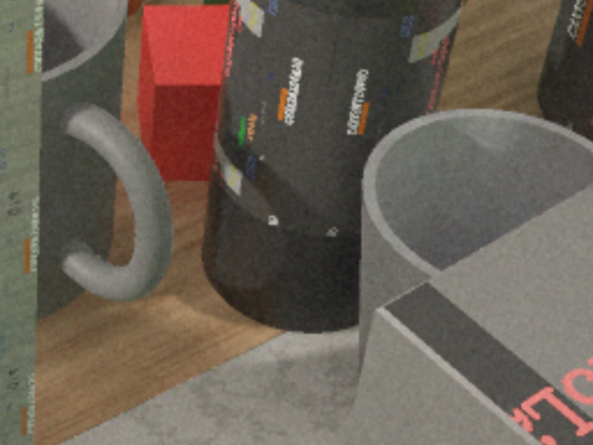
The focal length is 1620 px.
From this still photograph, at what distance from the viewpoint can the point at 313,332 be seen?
48.2cm

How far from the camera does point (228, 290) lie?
483 millimetres

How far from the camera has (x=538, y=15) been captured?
610mm

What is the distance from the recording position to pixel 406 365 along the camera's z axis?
26.2cm
